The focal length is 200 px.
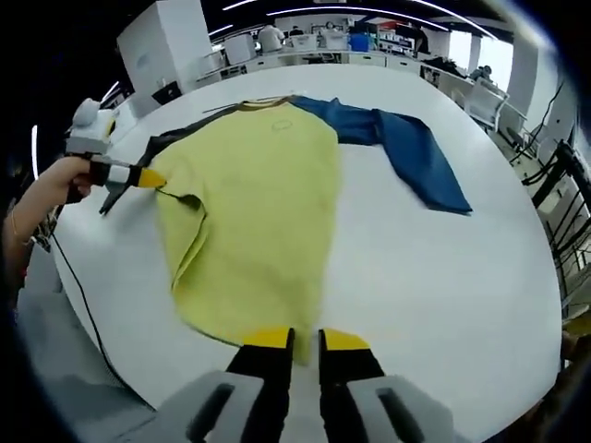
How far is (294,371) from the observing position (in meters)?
0.103

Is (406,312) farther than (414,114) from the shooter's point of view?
No

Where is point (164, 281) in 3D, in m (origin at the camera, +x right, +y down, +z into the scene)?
(-0.131, 0.042, 0.147)

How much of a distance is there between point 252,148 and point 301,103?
0.539ft

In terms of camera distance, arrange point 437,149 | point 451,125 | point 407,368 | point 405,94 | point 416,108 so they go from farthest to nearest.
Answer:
point 405,94 → point 416,108 → point 451,125 → point 437,149 → point 407,368

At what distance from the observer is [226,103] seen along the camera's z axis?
405 millimetres

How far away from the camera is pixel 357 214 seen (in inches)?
6.38

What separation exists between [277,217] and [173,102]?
1.210 m

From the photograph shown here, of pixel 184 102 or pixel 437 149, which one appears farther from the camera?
pixel 184 102

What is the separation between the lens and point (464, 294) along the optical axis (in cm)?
11.0

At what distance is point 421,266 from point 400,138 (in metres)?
0.181

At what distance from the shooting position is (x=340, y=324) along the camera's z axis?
117 millimetres

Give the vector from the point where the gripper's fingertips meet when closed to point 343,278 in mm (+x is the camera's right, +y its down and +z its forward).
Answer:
(18, -26, 7)

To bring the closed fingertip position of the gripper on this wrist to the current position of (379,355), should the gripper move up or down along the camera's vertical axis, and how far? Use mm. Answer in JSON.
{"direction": "down", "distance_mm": 22}

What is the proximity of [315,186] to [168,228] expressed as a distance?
168 mm

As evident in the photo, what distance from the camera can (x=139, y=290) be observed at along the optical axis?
14.4cm

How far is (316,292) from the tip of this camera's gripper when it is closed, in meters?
0.018

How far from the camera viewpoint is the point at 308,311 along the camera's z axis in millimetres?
123

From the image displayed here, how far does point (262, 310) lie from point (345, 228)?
9.1 centimetres

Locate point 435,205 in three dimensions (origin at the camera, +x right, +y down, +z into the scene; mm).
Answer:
(131, -31, 159)

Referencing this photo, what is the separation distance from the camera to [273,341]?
0.291 ft

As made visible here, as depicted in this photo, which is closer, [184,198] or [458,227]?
[458,227]

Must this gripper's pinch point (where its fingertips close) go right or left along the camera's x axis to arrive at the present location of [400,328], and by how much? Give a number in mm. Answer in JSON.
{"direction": "right", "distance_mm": 54}

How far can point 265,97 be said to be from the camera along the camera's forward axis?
1.247ft

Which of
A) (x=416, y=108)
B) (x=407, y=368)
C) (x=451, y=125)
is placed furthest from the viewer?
(x=416, y=108)

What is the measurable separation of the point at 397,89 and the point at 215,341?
0.640 metres

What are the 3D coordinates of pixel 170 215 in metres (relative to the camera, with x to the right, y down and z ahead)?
(-0.158, -0.025, 0.192)
